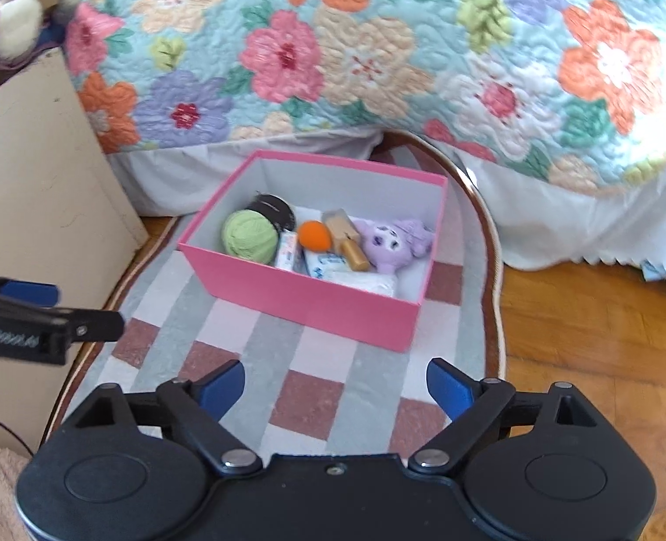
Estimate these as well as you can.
**For the log: distance between the purple plush toy @ (393, 244) and the green yarn ball @ (250, 238)?**
18.5 centimetres.

**Pixel (355, 18) — depth?**
28.1 centimetres.

**Check which of the pink box @ (305, 304) and the purple plush toy @ (393, 244) is farther from the camera.**
The purple plush toy.

**Between the gold-capped bottle @ (345, 233) and the flowered quilt @ (384, 67), which is nearer the lens?**
The flowered quilt.

**Checking: how far is the checked rug @ (349, 374) from the flowered quilt @ (384, 67)?**
35.9 centimetres.

**From the camera's point of view, which is nearer: the orange sponge @ (315, 236) or the checked rug @ (349, 374)?**
The checked rug.

**Camera-to-pixel (288, 154) range?**
45.0 centimetres.

**What is the distance between the camera and the green yarn ball @ (250, 238)?**
40.9 centimetres.

